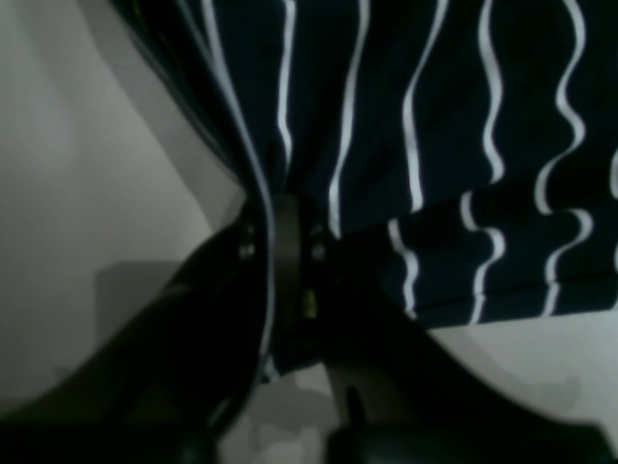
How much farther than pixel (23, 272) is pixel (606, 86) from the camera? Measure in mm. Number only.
21
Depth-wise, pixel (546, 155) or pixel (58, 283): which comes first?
pixel (58, 283)
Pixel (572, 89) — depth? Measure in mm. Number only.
143
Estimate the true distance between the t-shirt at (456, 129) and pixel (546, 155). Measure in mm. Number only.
42
